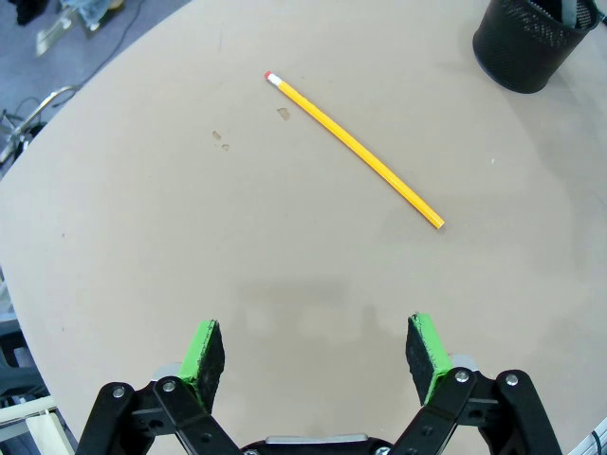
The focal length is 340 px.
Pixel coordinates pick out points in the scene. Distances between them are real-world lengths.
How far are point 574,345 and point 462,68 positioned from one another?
248mm

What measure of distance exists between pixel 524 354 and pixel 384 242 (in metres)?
0.14

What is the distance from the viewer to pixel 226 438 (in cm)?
7.3

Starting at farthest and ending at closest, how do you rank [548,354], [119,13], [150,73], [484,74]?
[119,13]
[150,73]
[484,74]
[548,354]

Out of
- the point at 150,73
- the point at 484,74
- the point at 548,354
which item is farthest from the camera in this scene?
the point at 150,73

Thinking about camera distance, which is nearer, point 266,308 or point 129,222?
point 266,308

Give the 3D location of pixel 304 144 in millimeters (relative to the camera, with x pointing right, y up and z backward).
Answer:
(1, 67, -257)

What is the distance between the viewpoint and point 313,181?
252 mm

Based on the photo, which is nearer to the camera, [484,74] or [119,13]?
[484,74]

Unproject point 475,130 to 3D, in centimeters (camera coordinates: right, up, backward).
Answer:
(13.5, 8.0, -23.9)

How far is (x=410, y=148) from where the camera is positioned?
0.24 metres

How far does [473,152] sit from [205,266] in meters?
0.23

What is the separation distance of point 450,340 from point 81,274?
0.32 meters

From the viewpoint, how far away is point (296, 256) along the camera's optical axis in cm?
24.7

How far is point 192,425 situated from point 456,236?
0.21 m

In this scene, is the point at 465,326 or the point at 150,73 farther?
the point at 150,73

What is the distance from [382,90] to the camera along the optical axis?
0.25 m

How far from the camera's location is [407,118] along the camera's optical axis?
0.25 meters

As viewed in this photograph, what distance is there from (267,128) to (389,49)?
12.5 cm

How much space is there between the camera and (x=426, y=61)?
25.2 centimetres

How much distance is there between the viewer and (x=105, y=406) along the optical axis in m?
0.08

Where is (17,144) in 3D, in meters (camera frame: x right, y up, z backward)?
(-1.314, 0.405, -1.150)

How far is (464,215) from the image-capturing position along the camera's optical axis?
233 millimetres
